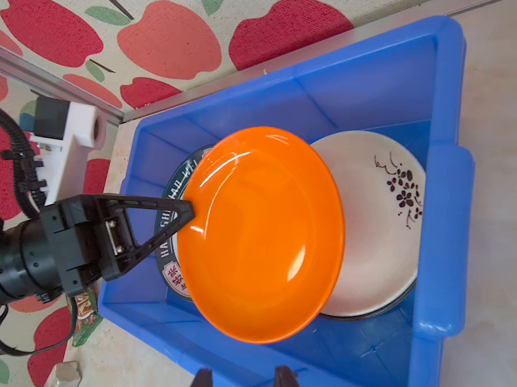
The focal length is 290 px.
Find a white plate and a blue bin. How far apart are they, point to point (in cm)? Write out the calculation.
White plate: at (369, 163), depth: about 25.7 cm
Blue bin: at (384, 86), depth: about 22.0 cm
Offset in the image plane: about 4.8 cm
Depth offset = 25.7 - 22.0 = 3.7 cm
Straight-line distance = sqrt(offset in the image plane^2 + depth offset^2) = sqrt(4.8^2 + 3.7^2) = 6.1 cm
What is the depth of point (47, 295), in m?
0.242
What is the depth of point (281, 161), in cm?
21.9
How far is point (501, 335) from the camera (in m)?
0.196
